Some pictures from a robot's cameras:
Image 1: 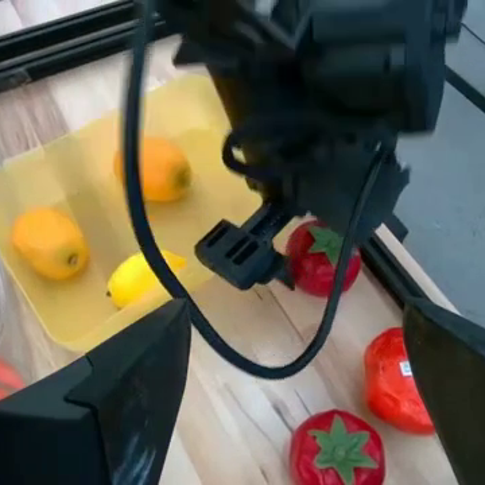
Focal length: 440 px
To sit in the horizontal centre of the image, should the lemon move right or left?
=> right
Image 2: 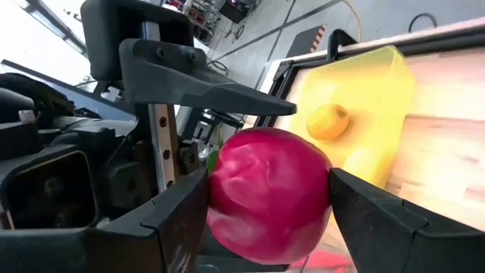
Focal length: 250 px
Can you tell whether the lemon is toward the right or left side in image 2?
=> right
